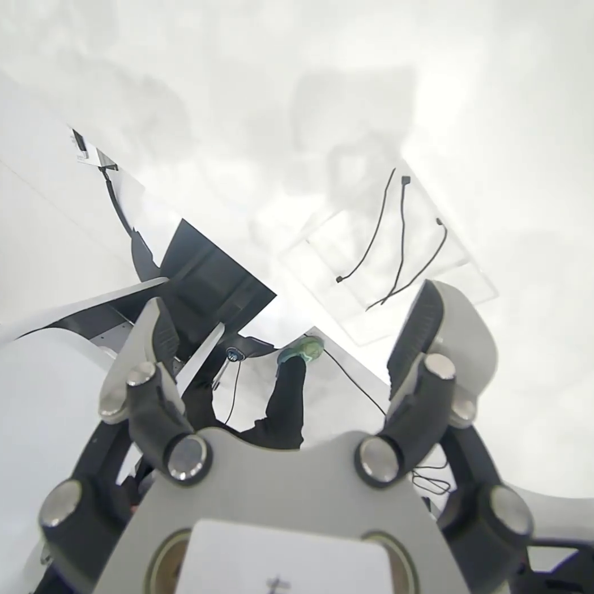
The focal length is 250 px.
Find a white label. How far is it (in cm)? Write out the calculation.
Position in the image: (229, 559)
Edge pixels: (185, 558), (388, 558)
Apparent size = 388 - 185 = 203 px
Actual size: about 3.6 cm
Depth = focal length * actual size / apparent size = 250 * 3.6 / 203 = 4.4 cm
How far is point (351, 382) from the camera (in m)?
1.263
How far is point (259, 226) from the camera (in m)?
0.211
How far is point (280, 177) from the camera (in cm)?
18.4
